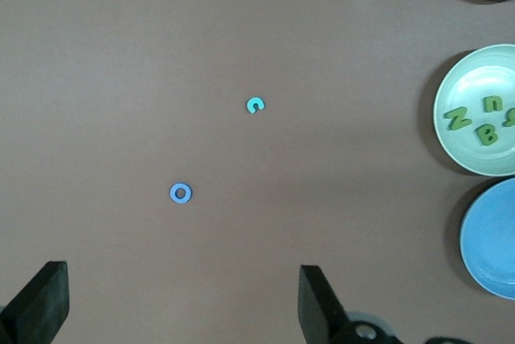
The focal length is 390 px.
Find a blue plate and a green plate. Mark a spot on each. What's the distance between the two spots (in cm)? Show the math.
Blue plate: pixel (495, 232), depth ≈ 61.9 cm
Green plate: pixel (482, 121), depth ≈ 60.6 cm
Offset in the image plane ≈ 17.9 cm
Depth offset = 61.9 − 60.6 = 1.3 cm
Straight-line distance = √(offset in the image plane² + depth offset²) = √(17.9² + 1.3²) = 17.9 cm
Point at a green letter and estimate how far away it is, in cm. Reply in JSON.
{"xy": [456, 116], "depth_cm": 60.4}
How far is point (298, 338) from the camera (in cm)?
64.9
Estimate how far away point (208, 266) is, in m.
0.64
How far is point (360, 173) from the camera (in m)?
0.62
